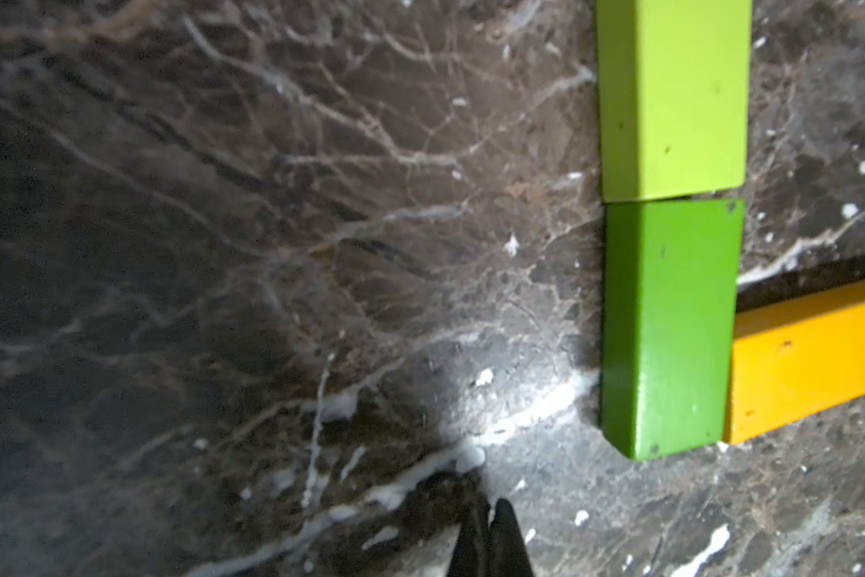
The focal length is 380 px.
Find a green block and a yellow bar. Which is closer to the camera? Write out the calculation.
Green block: pixel (670, 241), depth ≈ 8.8 cm
Yellow bar: pixel (822, 347), depth ≈ 11.0 cm
Compare the depths: 8.8 < 11.0
Closer: green block
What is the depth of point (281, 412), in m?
0.082
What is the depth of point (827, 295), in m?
0.120
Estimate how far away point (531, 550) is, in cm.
10.9
